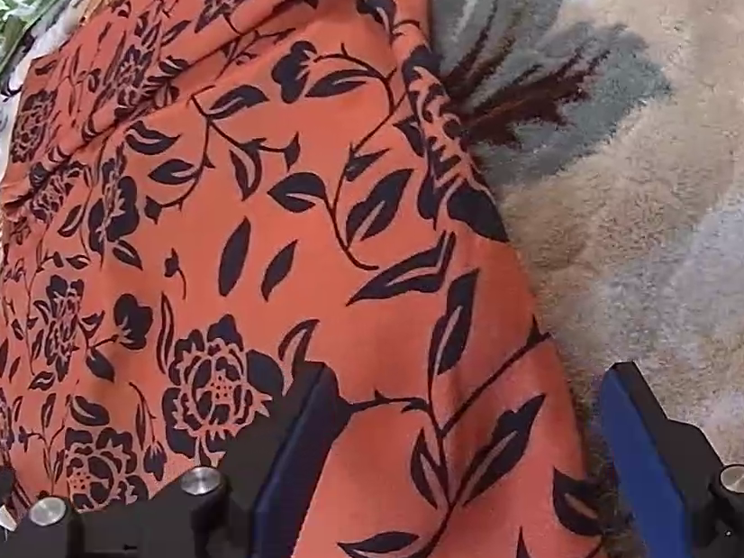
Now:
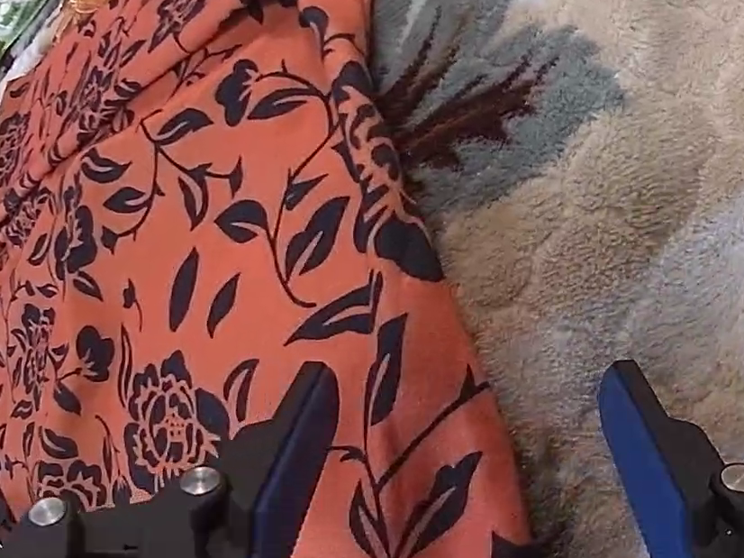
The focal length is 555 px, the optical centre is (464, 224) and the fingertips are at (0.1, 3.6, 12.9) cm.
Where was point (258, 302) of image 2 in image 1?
[317, 266]
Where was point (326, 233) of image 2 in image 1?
[388, 202]
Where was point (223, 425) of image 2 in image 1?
[277, 384]
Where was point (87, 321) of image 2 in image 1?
[126, 289]
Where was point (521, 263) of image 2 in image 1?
[578, 228]
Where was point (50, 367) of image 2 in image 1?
[80, 336]
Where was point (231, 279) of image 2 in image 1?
[288, 246]
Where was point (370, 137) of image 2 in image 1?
[441, 113]
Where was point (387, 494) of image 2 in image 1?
[450, 440]
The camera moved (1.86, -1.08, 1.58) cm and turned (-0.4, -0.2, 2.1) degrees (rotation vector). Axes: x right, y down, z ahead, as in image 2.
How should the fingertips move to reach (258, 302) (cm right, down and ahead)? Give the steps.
Same point in image 1: (317, 266)
Lens distortion: too large to triangulate
Estimated depth ≈ 17.6 cm
Right of the camera ≈ -6.9 cm
Down from the camera ≈ 2.6 cm
From the fingertips = (right, down, depth) − fingertips = (-6.9, 2.6, 17.6) − (0.1, 3.6, 12.9) = (-7.0, -1.0, 4.7) cm
Between the fingers? no
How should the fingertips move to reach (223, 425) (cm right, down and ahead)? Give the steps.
Same point in image 1: (277, 384)
Lens distortion: too large to triangulate
Estimated depth ≈ 16.8 cm
Right of the camera ≈ -8.2 cm
Down from the camera ≈ 6.9 cm
From the fingertips = (right, down, depth) − fingertips = (-8.2, 6.9, 16.8) − (0.1, 3.6, 12.9) = (-8.3, 3.3, 3.9) cm
Between the fingers? no
